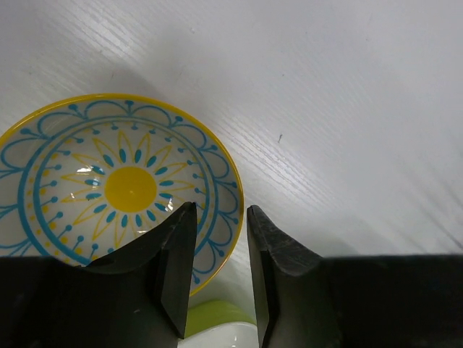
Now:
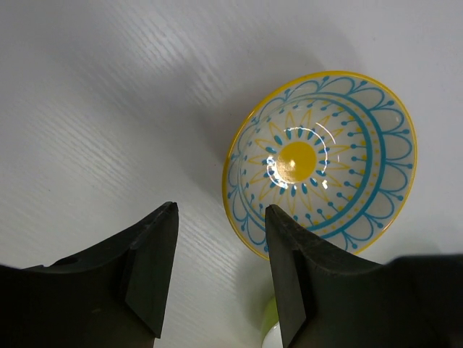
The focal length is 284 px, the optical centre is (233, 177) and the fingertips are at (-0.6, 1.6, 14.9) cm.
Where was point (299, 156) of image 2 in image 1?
[136, 184]
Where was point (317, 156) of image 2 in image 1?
[158, 188]
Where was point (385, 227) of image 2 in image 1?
[226, 255]
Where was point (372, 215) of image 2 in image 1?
[215, 242]
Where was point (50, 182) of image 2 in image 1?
out of view
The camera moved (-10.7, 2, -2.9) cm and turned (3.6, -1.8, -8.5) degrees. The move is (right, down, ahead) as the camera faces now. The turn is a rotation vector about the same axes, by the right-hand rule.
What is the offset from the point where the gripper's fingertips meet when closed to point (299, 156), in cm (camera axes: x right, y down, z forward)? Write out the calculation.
Match in image 1: (136, 184)
Lens distortion: small
With the camera's turn undone = (136, 184) rotated by (-3.6, 1.8, 8.5) degrees = (144, 188)
Shift in x = 144 - 299 = -155 px
Pixels from centre = 144 - 233 = -89 px
Depth = (focal length * move right - pixels from centre * move ahead) / shift = (284 * (-10.7) - (-89) * (-2.9)) / (-155) = (-3038.8 - 258.1) / (-155) = -3296.9 / (-155) = 21.3 cm
Right of the camera = (x - centre x) * depth / focal length = (299 - 233) * 21.3 / 284 = 5.0 cm
Down from the camera = (y - centre y) * depth / focal length = (156 - 177) * 21.3 / 284 = -1.6 cm
From the fingertips = (right, down, depth) - fingertips = (5.0, -1.6, 21.3) - (-0.6, 1.6, 14.9) = (5.6, -3.2, 6.4) cm
If I closed now, would that point be between the fingertips? no
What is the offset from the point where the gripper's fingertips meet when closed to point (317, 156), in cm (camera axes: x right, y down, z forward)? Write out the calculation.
Match in image 1: (158, 188)
Lens distortion: small
With the camera's turn undone = (158, 188) rotated by (-3.6, 1.8, 8.5) degrees = (165, 195)
Shift in x = 165 - 317 = -152 px
Pixels from centre = 165 - 233 = -68 px
Depth = (focal length * move right - pixels from centre * move ahead) / shift = (284 * (-10.7) - (-68) * (-2.9)) / (-152) = (-3038.8 - 197.2) / (-152) = -3236 / (-152) = 21.3 cm
Right of the camera = (x - centre x) * depth / focal length = (317 - 233) * 21.3 / 284 = 6.3 cm
Down from the camera = (y - centre y) * depth / focal length = (156 - 177) * 21.3 / 284 = -1.6 cm
From the fingertips = (right, down, depth) - fingertips = (6.3, -1.6, 21.3) - (-0.6, 1.6, 14.9) = (6.9, -3.2, 6.4) cm
If I closed now, would that point be between the fingertips? no
